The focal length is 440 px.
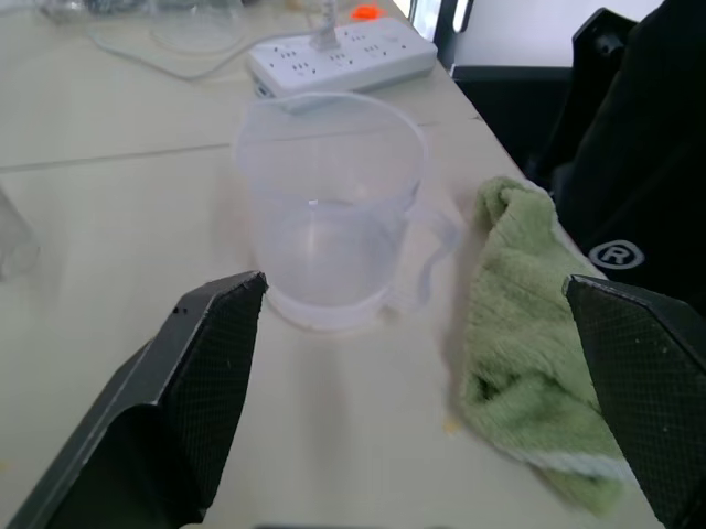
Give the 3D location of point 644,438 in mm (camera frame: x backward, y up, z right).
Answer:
(-72, -29, 50)

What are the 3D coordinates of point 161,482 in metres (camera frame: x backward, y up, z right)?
(-0.062, -0.032, -0.027)

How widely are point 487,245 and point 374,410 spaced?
125mm

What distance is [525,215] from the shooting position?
282 mm

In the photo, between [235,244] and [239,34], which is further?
[239,34]

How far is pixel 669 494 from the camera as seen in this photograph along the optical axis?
67mm

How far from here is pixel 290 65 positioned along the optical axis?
15.78 inches

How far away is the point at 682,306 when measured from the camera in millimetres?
74

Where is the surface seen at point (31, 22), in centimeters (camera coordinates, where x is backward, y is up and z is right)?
(-44.3, 24.6, -32.4)

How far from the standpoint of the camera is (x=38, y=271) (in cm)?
25.8

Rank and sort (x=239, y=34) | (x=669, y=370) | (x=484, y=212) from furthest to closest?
(x=239, y=34) → (x=484, y=212) → (x=669, y=370)

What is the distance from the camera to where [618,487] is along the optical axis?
20.5cm

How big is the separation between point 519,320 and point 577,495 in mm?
87

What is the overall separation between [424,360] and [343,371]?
4.7cm

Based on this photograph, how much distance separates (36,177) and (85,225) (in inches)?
2.46

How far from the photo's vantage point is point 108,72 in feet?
1.308

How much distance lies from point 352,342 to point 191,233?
13.1cm

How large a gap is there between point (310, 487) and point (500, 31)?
0.960m

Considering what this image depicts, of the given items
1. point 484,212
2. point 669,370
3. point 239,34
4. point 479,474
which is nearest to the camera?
point 669,370

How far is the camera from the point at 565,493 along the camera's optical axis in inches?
8.28

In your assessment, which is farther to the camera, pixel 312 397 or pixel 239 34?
pixel 239 34

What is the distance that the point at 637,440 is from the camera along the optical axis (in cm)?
7.4
